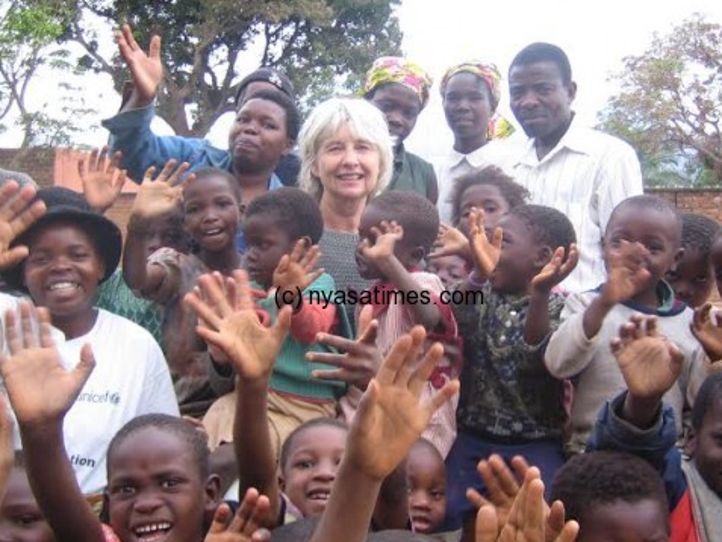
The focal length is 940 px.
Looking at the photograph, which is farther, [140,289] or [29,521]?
[140,289]

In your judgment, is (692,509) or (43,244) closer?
(692,509)

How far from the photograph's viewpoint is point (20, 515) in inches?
95.9

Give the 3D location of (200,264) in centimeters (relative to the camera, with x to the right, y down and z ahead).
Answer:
(-64, -3, 378)

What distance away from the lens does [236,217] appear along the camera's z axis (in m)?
3.83

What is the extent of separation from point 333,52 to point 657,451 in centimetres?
2032

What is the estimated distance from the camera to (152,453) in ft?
8.26

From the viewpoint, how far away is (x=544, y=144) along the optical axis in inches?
176

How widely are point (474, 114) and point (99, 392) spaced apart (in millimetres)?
2505

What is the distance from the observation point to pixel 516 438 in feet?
10.7

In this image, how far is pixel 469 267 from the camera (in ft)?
12.5

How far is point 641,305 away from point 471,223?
2.22 ft

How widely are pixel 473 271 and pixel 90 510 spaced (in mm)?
1762

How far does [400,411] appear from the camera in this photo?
6.06 feet

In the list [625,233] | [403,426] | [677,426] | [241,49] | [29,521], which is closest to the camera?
[403,426]

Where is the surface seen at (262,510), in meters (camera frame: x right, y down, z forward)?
(-0.22, 0.54, 2.10)

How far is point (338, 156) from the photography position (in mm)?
4025

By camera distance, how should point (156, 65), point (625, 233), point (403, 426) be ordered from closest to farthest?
point (403, 426), point (625, 233), point (156, 65)

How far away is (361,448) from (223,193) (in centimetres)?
217

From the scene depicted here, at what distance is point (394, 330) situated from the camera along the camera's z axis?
3385 millimetres

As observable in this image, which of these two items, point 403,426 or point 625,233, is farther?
point 625,233

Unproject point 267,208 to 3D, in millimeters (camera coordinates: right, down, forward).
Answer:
(-360, -241, 3622)

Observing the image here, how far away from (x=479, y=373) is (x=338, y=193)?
1114 mm
